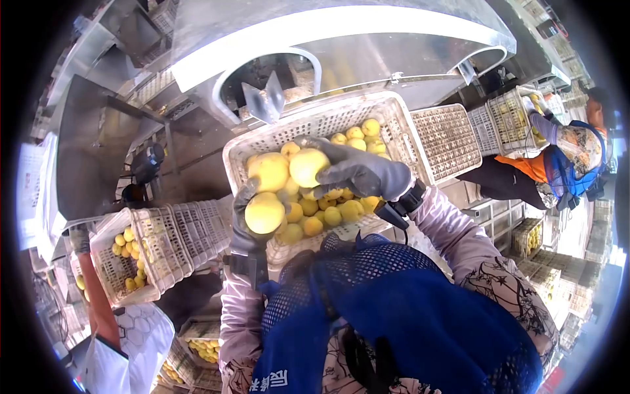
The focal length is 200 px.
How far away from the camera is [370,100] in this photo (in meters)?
0.512

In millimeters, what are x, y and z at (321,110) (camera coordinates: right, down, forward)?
(-7, -242, 494)

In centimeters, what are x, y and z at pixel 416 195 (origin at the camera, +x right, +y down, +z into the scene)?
(16.1, -1.2, 32.6)

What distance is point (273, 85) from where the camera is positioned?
39.1 cm

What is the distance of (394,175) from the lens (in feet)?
1.032

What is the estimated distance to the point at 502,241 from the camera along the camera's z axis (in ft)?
4.919

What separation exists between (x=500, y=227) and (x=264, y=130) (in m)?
2.205

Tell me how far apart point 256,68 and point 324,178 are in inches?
12.41

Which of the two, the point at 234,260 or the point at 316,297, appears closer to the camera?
the point at 316,297

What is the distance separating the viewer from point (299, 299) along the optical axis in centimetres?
24.6

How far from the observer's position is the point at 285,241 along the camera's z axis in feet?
2.267

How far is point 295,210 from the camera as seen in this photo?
2.153ft

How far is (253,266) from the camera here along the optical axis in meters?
0.314

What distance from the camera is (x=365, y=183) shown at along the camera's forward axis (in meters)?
0.323

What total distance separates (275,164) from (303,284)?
0.648 feet

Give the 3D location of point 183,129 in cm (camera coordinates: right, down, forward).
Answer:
(-116.5, -60.8, 129.3)

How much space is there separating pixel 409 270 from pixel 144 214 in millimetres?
904

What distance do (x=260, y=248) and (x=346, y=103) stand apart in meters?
0.423

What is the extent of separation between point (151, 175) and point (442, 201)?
1.404 m
